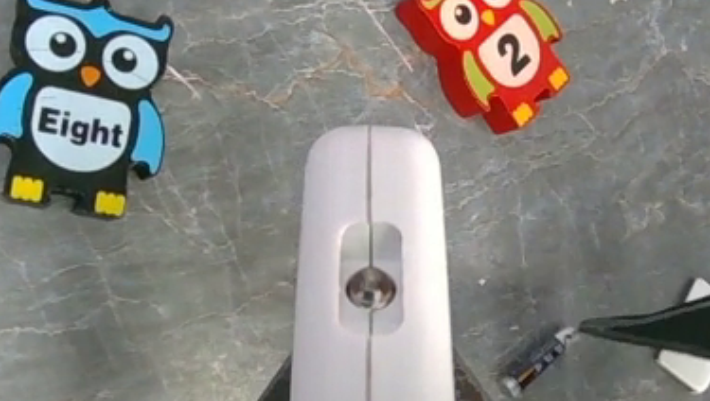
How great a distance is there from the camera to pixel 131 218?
0.937 feet

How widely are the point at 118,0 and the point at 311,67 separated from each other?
2.88 inches

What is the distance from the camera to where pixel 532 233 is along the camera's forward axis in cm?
35.7

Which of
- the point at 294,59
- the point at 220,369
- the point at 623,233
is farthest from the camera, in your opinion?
the point at 623,233

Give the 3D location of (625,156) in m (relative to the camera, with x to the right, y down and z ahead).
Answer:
(0.128, -0.021, 0.383)

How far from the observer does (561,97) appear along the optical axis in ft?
1.21

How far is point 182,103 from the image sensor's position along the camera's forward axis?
0.30m

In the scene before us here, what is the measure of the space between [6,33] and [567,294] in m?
0.25

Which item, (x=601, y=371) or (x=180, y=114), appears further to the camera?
(x=601, y=371)

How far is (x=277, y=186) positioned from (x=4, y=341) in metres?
0.11

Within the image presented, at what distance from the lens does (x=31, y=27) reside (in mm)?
259

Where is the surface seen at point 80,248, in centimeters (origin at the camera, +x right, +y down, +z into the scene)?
(-9.2, 1.7, 27.7)

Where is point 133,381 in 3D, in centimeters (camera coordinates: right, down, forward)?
(-7.6, 6.3, 28.1)

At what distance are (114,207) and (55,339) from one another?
1.96 inches

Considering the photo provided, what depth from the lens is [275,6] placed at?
0.31 m

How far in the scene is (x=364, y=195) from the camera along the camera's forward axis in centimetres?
9.5

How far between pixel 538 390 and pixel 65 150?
219 millimetres

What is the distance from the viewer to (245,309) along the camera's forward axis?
0.30 meters

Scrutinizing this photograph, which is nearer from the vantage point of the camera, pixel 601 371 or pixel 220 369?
pixel 220 369

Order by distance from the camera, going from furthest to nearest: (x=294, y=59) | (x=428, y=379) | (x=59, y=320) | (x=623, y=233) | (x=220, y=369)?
(x=623, y=233) → (x=294, y=59) → (x=220, y=369) → (x=59, y=320) → (x=428, y=379)

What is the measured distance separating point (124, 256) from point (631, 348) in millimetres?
236

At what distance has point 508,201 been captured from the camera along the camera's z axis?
0.35m
